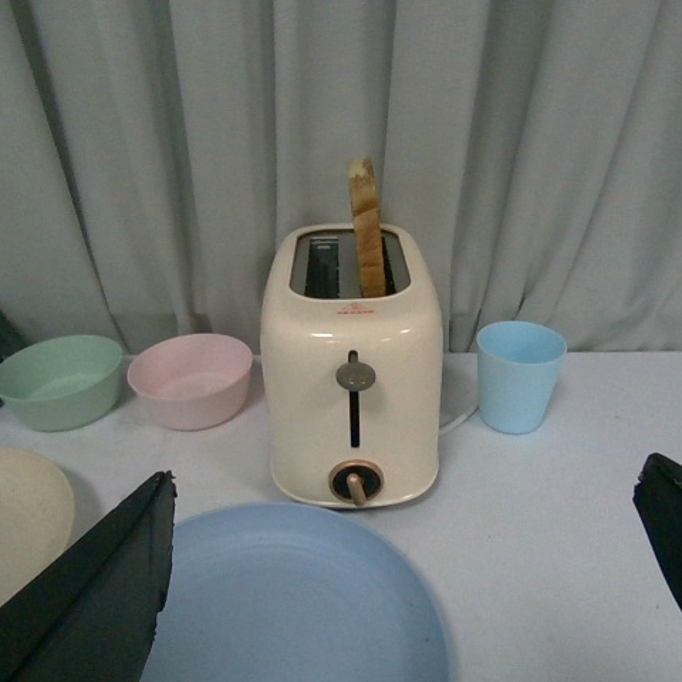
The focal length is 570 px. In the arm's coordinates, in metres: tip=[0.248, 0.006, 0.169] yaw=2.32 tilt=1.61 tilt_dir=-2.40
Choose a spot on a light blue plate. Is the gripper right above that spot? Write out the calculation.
Light blue plate: pixel (287, 593)
Going straight down, the gripper lands: below the picture
Gap right in the picture ≈ -0.048 m
Gap up in the picture ≈ 0.177 m
Picture right, in the arm's axes = (cos(yaw), sin(yaw)) = (cos(2.32), sin(2.32)) = (-0.681, 0.732)
Picture up, in the arm's axes = (-sin(yaw), cos(yaw)) = (-0.732, -0.681)
Move = gap right · picture right + gap up · picture up = -0.048 · (-0.681, 0.732) + 0.177 · (-0.732, -0.681) = (-0.097, -0.156) m
Target = tip + move = (0.248, 0.006) + (-0.097, -0.156) = (0.151, -0.150) m
Distance to move = √((-0.097)² + (-0.156)²) = 0.184 m
Lined up (within 0.02 m)? 0.184 ≥ 0.02, so no
